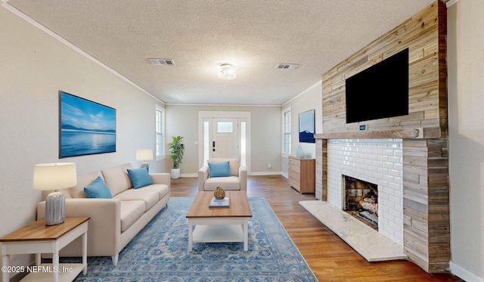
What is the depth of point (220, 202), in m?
2.611
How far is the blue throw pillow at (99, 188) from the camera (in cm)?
243.7
